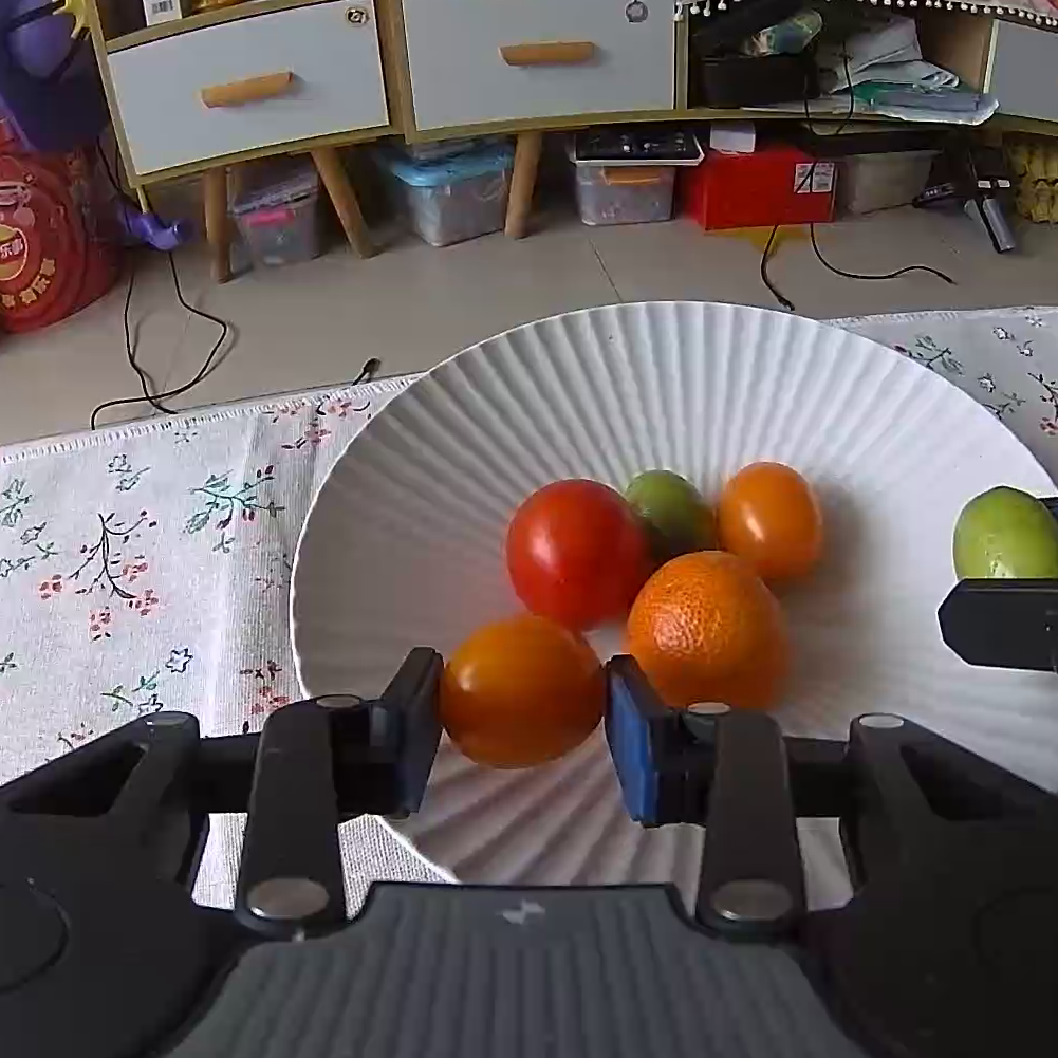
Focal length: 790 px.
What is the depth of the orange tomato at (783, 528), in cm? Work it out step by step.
Physical size: about 3.2 cm
Edges: (727, 483), (818, 556)
Size in the image = sqrt((818 - 727)^2 + (556 - 483)^2) = 117 px
Depth = focal length * physical size / size in the image = 790 * 3.2 / 117 = 21.6 cm
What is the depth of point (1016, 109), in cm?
97.9
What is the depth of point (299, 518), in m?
0.252
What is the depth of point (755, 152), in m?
1.031
